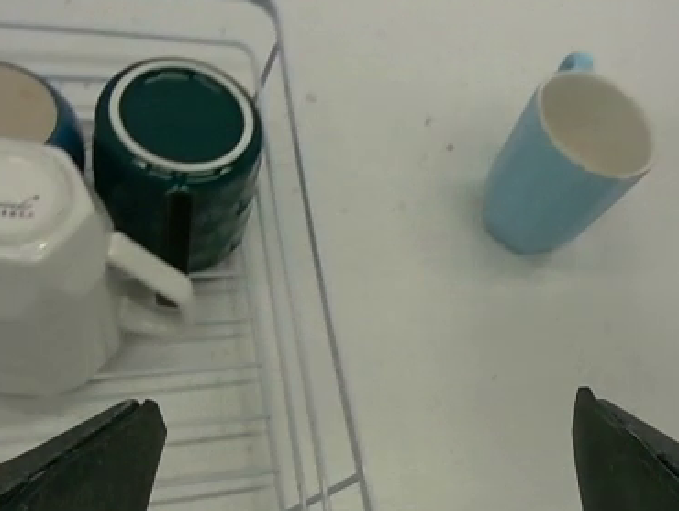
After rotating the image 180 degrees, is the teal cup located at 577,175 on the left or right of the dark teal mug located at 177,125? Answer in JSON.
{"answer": "left"}

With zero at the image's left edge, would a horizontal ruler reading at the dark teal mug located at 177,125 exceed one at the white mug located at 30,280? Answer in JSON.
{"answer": "yes"}

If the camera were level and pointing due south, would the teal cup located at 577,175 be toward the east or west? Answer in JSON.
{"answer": "west"}

